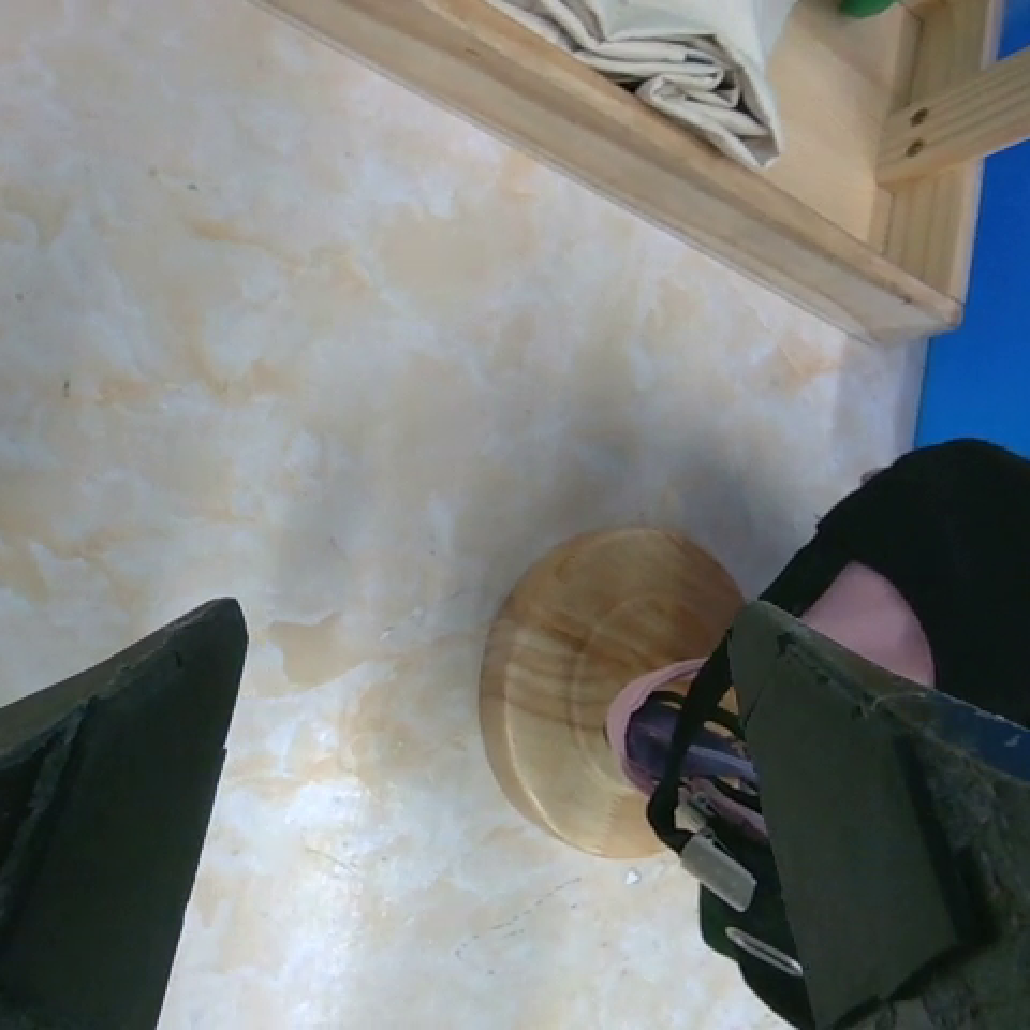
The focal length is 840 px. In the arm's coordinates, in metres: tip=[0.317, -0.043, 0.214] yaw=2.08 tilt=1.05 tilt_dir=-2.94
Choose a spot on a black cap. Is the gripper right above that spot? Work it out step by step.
Black cap: pixel (988, 567)
Spot straight below the gripper: (252, 613)
Error right in the image ≈ 0.142 m
Error up in the image ≈ 0.012 m
Image right, in the arm's axes = (cos(yaw), sin(yaw)) = (cos(2.08), sin(2.08)) = (-0.487, 0.873)
Image up, in the arm's axes = (-sin(yaw), cos(yaw)) = (-0.873, -0.487)
Move = error right · image right + error up · image up = 0.142 · (-0.487, 0.873) + 0.012 · (-0.873, -0.487) = (-0.080, 0.118) m
Goal = tip + move = (0.317, -0.043) + (-0.080, 0.118) = (0.237, 0.075) m
Length of the move = √((-0.080)² + 0.118²) = 0.143 m
Lined up (within 0.02 m)? 0.143 ≥ 0.02, so no
